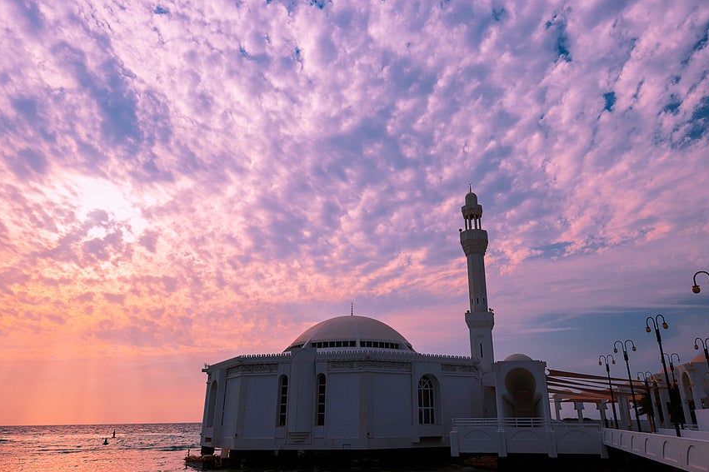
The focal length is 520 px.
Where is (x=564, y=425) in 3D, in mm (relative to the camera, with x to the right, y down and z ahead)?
(14387, 12899, 34996)

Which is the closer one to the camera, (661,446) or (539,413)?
(661,446)

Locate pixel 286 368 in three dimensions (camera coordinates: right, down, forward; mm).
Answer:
(-6157, 12161, 48925)

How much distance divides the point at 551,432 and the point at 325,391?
67.5 ft

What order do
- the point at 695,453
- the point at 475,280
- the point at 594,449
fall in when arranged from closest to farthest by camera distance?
1. the point at 695,453
2. the point at 594,449
3. the point at 475,280

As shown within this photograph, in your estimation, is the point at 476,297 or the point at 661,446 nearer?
the point at 661,446

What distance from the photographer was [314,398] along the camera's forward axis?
47.2 meters

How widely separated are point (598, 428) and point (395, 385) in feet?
59.9

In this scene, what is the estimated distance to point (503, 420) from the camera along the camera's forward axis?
36498 millimetres

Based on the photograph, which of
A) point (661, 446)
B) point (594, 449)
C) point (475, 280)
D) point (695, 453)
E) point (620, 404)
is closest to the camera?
point (695, 453)

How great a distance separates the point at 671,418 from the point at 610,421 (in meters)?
5.80

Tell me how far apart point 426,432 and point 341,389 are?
348 inches

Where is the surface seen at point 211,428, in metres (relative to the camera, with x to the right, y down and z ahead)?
(-14.41, 19.51, 54.70)

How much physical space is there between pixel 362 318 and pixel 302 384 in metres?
13.6

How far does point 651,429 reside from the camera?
131 feet

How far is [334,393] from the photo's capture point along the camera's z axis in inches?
1852

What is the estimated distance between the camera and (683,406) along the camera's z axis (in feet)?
132

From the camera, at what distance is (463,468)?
4181cm

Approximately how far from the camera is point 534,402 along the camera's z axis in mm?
48702

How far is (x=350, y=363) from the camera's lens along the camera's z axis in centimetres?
4757

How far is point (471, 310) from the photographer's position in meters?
53.2

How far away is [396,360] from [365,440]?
7.37m

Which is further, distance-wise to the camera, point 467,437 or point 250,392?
point 250,392
